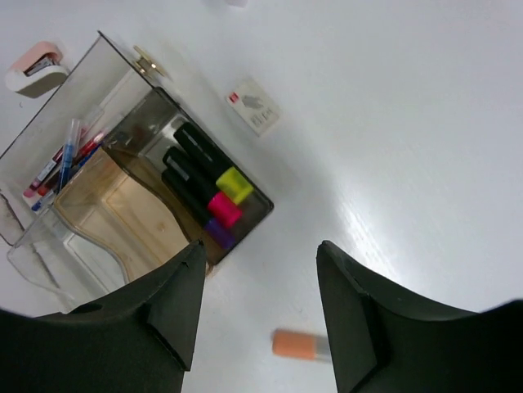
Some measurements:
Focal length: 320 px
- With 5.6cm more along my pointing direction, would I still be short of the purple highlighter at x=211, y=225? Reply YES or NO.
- YES
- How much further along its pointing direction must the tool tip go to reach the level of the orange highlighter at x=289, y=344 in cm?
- 2.5cm
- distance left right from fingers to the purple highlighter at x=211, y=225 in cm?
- Left: 5.3cm
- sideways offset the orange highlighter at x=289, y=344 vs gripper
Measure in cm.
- Right: 2.6cm
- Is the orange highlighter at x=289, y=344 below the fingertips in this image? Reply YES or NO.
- YES
